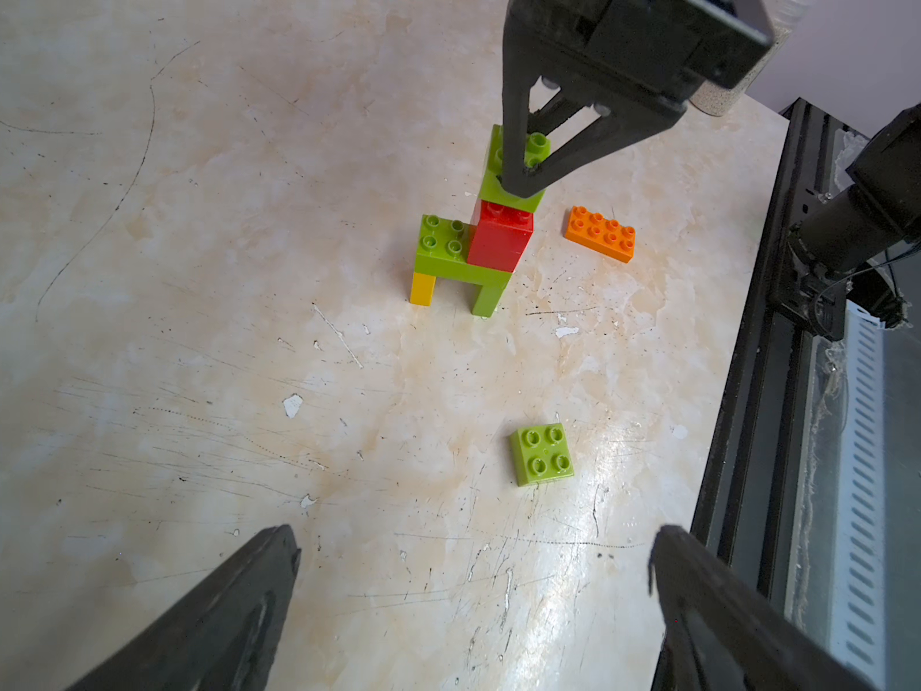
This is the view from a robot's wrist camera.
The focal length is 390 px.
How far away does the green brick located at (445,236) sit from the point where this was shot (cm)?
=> About 24.9 cm from the camera.
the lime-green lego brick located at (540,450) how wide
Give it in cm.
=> roughly 3.5 cm
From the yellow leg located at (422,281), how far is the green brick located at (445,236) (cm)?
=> ~3.5 cm
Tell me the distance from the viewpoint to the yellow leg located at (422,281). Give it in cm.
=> About 26.7 cm from the camera.
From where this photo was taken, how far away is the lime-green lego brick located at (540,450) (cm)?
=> About 24.3 cm.
